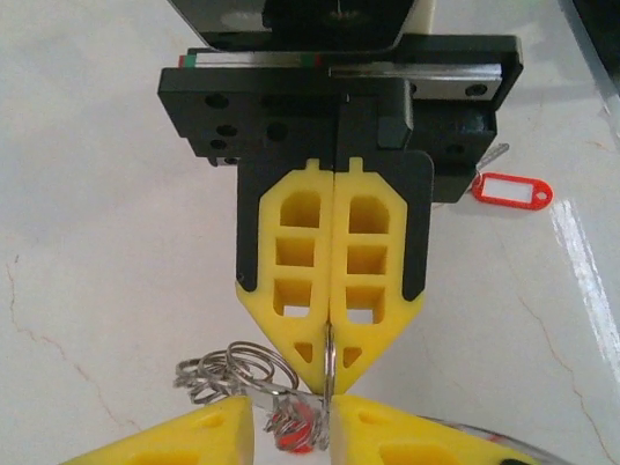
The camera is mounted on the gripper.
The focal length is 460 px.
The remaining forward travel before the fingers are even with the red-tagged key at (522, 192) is 0.213 metres.
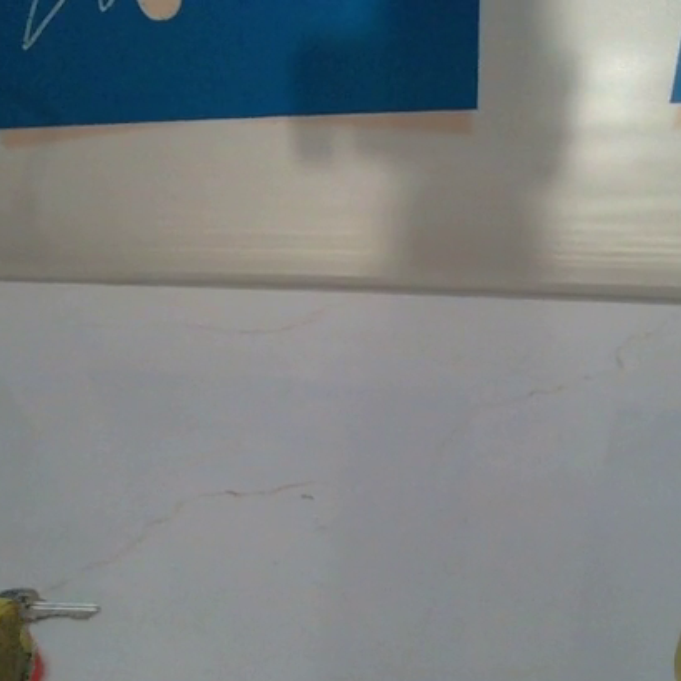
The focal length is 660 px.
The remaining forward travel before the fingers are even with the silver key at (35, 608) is 0.156 metres.
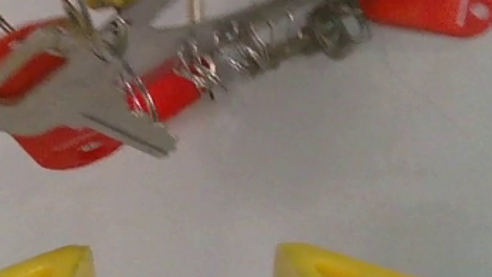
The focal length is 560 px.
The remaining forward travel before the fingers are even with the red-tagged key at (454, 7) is 0.121 metres.
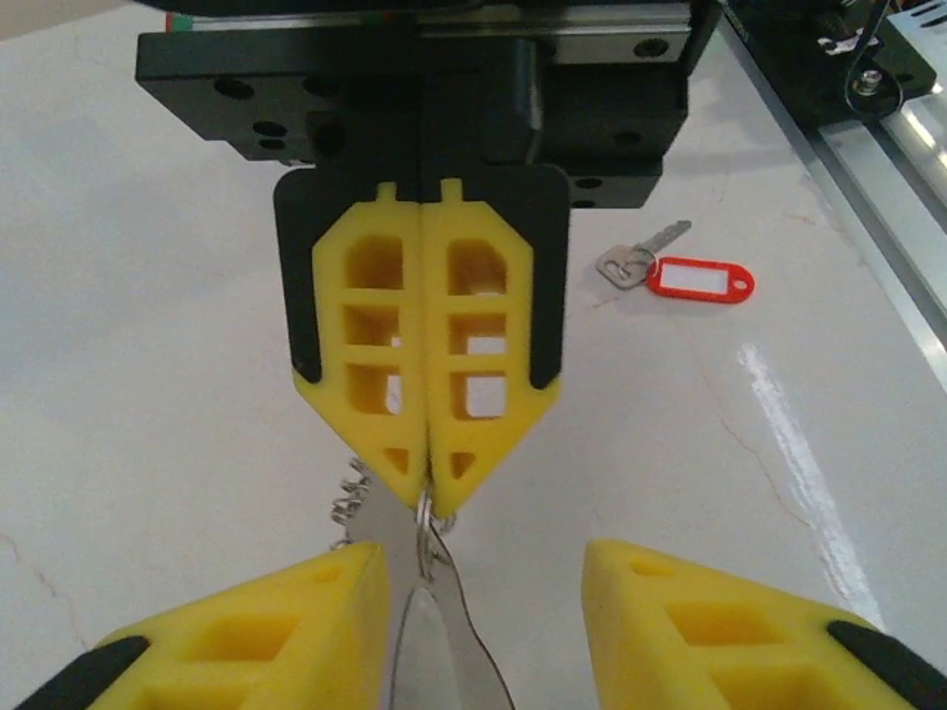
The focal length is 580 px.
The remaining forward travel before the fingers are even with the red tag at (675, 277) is 0.196 metres.
